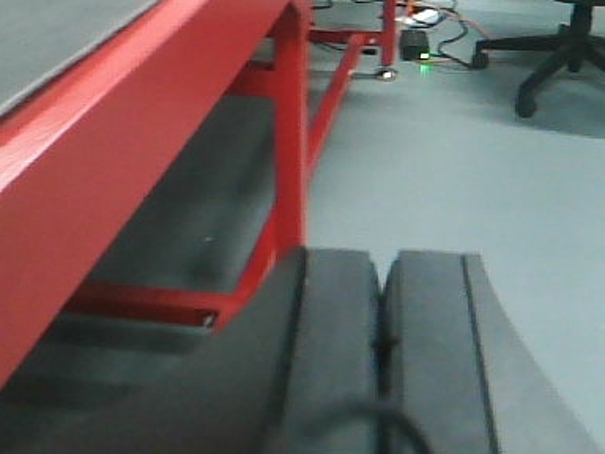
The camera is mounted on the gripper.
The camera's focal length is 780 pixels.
<question>From the camera, how far is point (161, 73)? Use m. Round it.</question>
<answer>0.5 meters</answer>
<question>Of point (115, 311) and point (389, 5), which lies nearer to the camera?</question>
<answer>point (115, 311)</answer>
<question>How far is point (435, 264) from where the picture was taken? Use m. Round it.</question>
<answer>0.1 meters</answer>
<question>If you stretched a string from point (481, 112) straight to point (596, 349), how long would it be? Use m. Round it.</question>
<answer>1.0 meters</answer>
<question>Depth reading at point (481, 112)? Use m. Round it.</question>
<answer>2.3 meters</answer>
<question>Now determine: point (596, 349) or point (185, 246), which is farther from the camera?</question>
<answer>point (185, 246)</answer>
<question>Give me the direct distance from point (115, 311) to point (435, 264). Use m. Round it.</question>
<answer>1.4 meters</answer>
